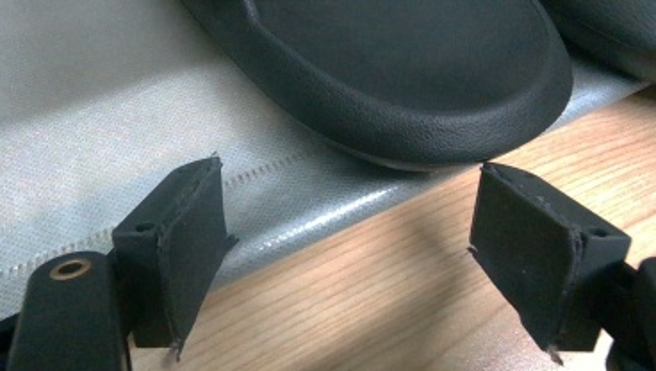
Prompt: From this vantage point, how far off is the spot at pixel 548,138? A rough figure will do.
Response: Around 14cm

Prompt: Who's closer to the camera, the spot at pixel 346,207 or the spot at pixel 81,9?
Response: The spot at pixel 346,207

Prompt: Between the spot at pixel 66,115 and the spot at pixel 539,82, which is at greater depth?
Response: The spot at pixel 66,115

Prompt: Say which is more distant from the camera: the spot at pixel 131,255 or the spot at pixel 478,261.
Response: The spot at pixel 478,261

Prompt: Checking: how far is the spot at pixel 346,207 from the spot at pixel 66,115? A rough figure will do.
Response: Around 10cm

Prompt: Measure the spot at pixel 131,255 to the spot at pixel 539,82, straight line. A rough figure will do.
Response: Around 10cm

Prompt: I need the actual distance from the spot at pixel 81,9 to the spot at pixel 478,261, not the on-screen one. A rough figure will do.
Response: Around 18cm

